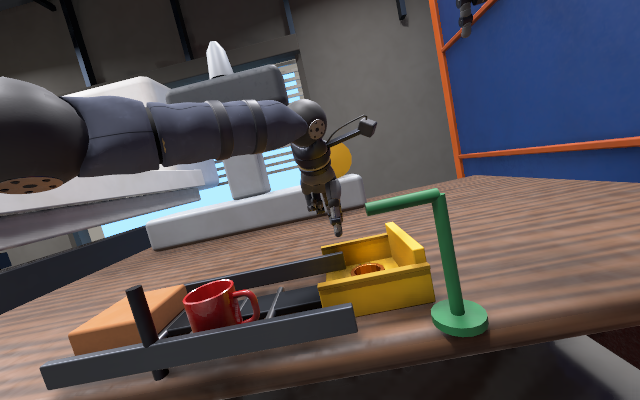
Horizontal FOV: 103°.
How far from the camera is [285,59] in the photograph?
431.7 centimetres

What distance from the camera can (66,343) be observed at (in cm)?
55.8

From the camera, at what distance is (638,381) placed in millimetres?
1023

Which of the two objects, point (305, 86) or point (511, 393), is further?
point (305, 86)

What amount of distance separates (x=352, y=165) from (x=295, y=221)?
11.026 feet

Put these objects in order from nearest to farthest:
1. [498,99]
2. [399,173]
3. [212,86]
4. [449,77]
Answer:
[212,86] < [498,99] < [449,77] < [399,173]

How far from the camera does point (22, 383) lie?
443 mm

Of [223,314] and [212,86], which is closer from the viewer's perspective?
[223,314]

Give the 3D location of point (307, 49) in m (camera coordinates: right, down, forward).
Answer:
(-0.212, -2.548, 4.347)

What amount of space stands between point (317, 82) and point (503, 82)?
3195mm

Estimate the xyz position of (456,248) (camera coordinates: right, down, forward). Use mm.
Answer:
(316, 112, 594)

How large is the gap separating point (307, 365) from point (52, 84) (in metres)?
6.713

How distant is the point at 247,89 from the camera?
135.1 cm

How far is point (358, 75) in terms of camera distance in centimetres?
437.4

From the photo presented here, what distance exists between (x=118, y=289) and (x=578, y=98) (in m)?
2.174

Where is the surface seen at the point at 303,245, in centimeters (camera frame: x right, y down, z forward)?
(-5.8, 16.0, 90.3)

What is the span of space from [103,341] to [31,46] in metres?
6.820

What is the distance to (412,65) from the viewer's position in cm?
432.8

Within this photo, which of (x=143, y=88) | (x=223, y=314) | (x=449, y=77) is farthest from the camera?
(x=143, y=88)

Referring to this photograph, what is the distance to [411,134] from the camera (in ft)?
14.655

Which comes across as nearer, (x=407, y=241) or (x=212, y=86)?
(x=407, y=241)

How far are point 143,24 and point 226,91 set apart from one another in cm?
461.7

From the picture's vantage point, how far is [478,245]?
583 millimetres
